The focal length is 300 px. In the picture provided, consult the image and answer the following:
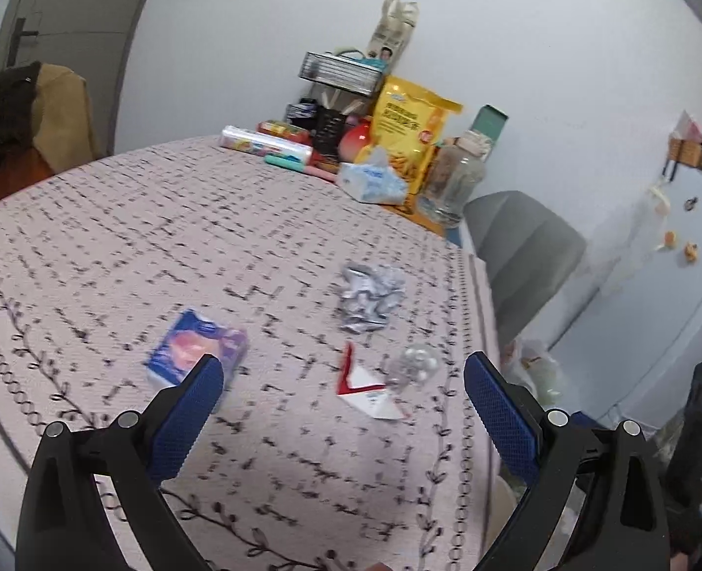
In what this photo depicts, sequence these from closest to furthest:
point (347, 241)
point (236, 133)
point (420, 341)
1. point (420, 341)
2. point (347, 241)
3. point (236, 133)

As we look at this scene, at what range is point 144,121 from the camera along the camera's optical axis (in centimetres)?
117.7

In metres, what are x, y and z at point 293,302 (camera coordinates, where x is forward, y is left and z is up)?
(0.294, 0.056, -0.017)

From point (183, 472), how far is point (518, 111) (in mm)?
1173

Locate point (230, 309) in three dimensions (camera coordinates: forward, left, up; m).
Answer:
(0.255, 0.107, -0.022)

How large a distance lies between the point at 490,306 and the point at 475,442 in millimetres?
280

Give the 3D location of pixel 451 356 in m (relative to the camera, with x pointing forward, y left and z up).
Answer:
(0.320, -0.113, -0.080)

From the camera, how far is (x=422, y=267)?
1.528 ft

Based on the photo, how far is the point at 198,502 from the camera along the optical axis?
0.126m

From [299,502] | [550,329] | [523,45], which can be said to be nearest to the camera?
[299,502]

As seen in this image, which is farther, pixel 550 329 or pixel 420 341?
pixel 550 329

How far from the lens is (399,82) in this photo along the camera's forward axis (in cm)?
63.5

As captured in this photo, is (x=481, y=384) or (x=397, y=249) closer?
(x=481, y=384)

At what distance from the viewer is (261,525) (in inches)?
5.14

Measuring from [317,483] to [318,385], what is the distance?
0.082m

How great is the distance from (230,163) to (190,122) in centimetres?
95.6

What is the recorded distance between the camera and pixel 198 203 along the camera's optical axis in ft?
1.203

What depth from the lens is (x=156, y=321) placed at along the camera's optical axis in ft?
0.685

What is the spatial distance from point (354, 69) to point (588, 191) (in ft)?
3.074

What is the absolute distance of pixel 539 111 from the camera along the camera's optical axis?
766 mm

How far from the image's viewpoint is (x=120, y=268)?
0.229m

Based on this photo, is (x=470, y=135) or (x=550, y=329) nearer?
(x=470, y=135)

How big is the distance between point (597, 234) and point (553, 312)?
0.393 metres
